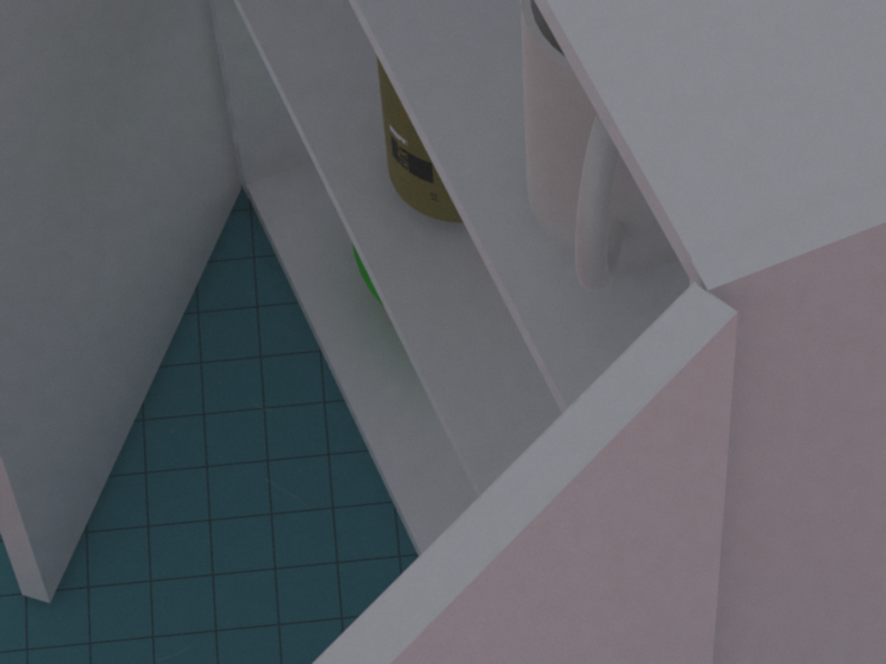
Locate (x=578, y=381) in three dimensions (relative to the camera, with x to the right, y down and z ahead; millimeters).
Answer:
(44, 16, 994)

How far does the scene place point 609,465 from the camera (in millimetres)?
762

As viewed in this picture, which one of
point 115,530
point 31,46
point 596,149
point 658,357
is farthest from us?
point 115,530

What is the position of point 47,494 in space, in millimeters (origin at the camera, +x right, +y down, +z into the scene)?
(-177, 72, 1374)

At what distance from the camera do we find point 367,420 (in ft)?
4.776

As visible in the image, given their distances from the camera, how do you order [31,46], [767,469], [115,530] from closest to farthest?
1. [767,469]
2. [31,46]
3. [115,530]

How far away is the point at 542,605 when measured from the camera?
2.573 ft

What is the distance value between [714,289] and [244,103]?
72.8 cm

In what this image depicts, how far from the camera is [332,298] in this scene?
149.3 centimetres

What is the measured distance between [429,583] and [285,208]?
0.802 m

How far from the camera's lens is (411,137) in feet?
4.014

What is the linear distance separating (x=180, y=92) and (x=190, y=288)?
13.0cm

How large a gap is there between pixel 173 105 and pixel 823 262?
0.659m

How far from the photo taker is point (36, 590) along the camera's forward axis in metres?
1.413

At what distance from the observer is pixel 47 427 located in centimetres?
135.0

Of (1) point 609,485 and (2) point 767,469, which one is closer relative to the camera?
(1) point 609,485

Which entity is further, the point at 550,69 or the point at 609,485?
the point at 550,69

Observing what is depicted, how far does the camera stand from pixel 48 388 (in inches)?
52.67

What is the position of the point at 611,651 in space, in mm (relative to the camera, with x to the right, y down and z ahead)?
(47, 89, 853)

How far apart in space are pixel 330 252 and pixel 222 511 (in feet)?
0.479

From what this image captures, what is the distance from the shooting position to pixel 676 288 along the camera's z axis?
1.012m

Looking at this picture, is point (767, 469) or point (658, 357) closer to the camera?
point (658, 357)

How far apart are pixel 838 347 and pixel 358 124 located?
50.3 centimetres
